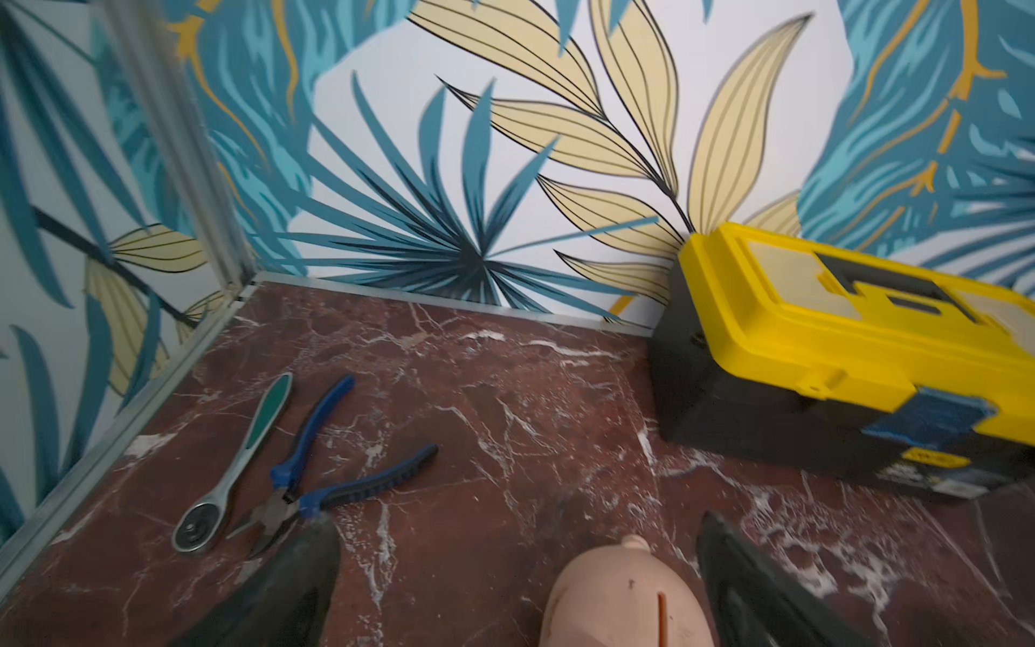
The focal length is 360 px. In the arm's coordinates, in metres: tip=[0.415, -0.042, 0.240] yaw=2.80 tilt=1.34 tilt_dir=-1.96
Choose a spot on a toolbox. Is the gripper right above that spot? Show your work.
Toolbox: at (846, 365)
Going straight down, the gripper lands: below the image
Error right in the image ≈ 0.269 m
Error up in the image ≈ 0.152 m
Image right, in the arm's axes = (cos(yaw), sin(yaw)) = (cos(2.80), sin(2.80)) = (-0.942, 0.335)
Image up, in the arm's axes = (-sin(yaw), cos(yaw)) = (-0.335, -0.942)
Move = error right · image right + error up · image up = 0.269 · (-0.942, 0.335) + 0.152 · (-0.335, -0.942) = (-0.304, -0.053) m
Target = tip + move = (0.415, -0.042) + (-0.304, -0.053) = (0.111, -0.095) m
Length of the move = √((-0.304)² + (-0.053)²) = 0.309 m
Lined up (within 0.02 m)? 0.309 ≥ 0.02, so no
